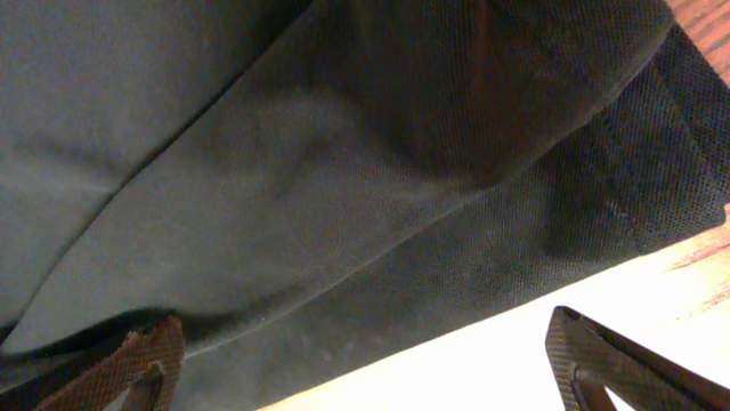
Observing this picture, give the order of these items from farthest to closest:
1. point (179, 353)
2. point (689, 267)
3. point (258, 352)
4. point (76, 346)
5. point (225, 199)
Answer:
1. point (76, 346)
2. point (258, 352)
3. point (225, 199)
4. point (689, 267)
5. point (179, 353)

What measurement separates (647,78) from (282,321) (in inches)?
6.39

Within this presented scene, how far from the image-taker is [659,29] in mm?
92

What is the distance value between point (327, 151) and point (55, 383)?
96mm

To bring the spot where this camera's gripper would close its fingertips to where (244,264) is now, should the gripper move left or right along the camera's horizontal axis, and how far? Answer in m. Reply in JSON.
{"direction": "left", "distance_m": 0.052}

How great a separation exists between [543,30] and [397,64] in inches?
1.65

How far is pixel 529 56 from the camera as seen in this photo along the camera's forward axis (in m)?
0.105

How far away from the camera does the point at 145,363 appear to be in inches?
3.18

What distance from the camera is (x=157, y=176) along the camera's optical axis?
0.517 ft

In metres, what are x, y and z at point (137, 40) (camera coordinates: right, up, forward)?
(-0.084, 0.061, 0.137)

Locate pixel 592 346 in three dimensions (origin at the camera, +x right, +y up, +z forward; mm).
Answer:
(48, -30, 76)

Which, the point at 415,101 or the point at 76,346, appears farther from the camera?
the point at 76,346

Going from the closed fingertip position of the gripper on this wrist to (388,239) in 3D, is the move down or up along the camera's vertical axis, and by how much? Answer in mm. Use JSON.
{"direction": "up", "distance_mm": 22}

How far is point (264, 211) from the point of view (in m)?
0.150

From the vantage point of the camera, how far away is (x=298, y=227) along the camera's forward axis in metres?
0.149

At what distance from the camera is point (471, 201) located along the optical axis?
0.127 meters

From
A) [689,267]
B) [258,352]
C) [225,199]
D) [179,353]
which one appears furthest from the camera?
[258,352]

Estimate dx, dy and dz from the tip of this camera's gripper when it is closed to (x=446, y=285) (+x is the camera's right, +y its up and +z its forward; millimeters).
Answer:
(33, 4, 46)

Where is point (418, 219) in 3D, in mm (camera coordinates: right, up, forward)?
(20, -6, 134)

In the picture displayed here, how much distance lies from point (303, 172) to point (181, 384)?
15.3cm

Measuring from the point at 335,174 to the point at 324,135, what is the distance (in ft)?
0.048

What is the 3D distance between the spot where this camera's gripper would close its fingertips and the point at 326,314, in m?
0.070

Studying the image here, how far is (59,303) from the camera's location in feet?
0.659

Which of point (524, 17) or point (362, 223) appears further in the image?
point (362, 223)

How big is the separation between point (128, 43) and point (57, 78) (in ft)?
0.138

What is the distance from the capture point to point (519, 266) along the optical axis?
130mm
